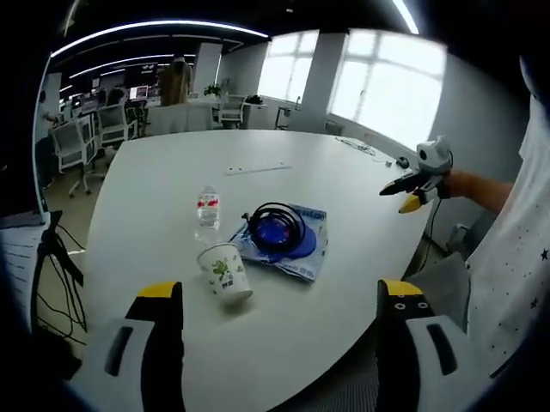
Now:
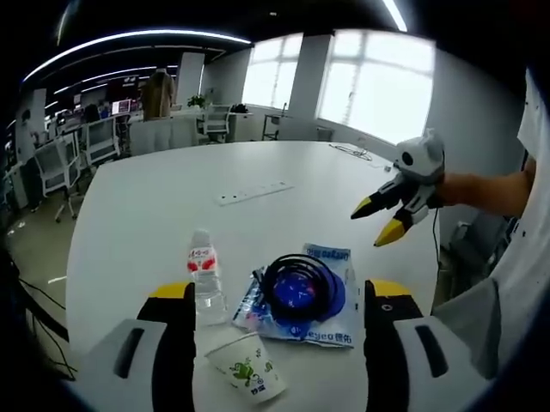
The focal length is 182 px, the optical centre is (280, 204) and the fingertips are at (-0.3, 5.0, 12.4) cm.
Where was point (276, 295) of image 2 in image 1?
[259, 232]
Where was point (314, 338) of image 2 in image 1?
[282, 265]
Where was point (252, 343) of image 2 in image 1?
[231, 251]
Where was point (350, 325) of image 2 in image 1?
[315, 266]
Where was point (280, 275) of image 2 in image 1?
[264, 219]
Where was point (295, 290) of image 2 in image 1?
[274, 231]
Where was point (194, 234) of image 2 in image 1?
[204, 187]
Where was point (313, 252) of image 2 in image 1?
[295, 211]
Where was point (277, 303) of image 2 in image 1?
[258, 238]
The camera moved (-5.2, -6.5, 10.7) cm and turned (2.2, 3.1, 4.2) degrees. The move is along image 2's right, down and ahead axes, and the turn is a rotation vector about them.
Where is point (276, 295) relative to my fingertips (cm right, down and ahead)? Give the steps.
In image 1: (259, 232)
Lens distortion: too large to triangulate
Depth by eye ≈ 25.6 cm
Right of the camera ≈ -0.5 cm
Down from the camera ≈ 14.2 cm
From the fingertips = (right, down, depth) − fingertips = (-0.5, 14.2, 25.6) − (-0.3, 5.0, 12.4) = (-0.2, 9.2, 13.2) cm
Between the fingers? no
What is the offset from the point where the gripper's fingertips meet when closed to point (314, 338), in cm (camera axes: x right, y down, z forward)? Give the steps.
In image 1: (282, 265)
Lens distortion: too large to triangulate
Depth by eye ≈ 19.6 cm
Right of the camera ≈ 4.8 cm
Down from the camera ≈ 18.5 cm
From the fingertips = (right, down, depth) − fingertips = (4.8, 18.5, 19.6) − (-0.3, 5.0, 12.4) = (5.1, 13.5, 7.2) cm
Between the fingers? no
